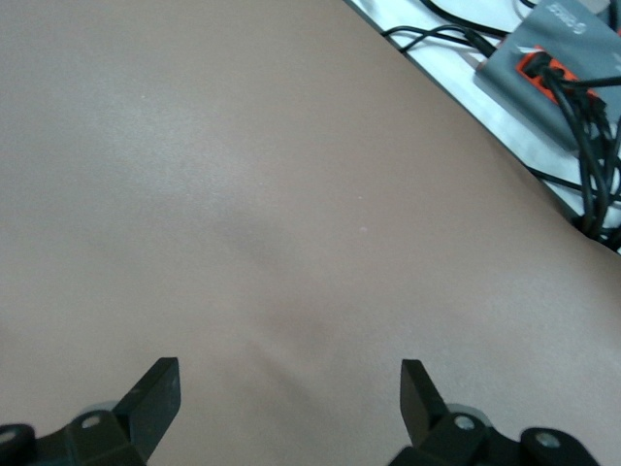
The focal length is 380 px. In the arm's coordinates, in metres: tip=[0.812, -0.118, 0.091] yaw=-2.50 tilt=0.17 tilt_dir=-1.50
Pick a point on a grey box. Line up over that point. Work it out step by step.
Grey box: at (553, 58)
Going straight down, the gripper lands at: (286, 335)
Gap right in the picture ≈ 0.176 m
Gap up in the picture ≈ 0.178 m
Picture right, in the arm's axes = (cos(yaw), sin(yaw)) = (cos(-2.50), sin(-2.50)) = (-0.801, -0.598)
Picture up, in the arm's axes = (-sin(yaw), cos(yaw)) = (0.598, -0.801)
Move = gap right * picture right + gap up * picture up = 0.176 * (-0.801, -0.598) + 0.178 * (0.598, -0.801) = (-0.035, -0.248) m
Goal = tip + move = (0.812, -0.118) + (-0.035, -0.248) = (0.777, -0.366) m
Distance to move = sqrt((-0.035)^2 + (-0.248)^2) = 0.250 m
Lined up before the move (within 0.02 m)? 0.250 >= 0.02, so no
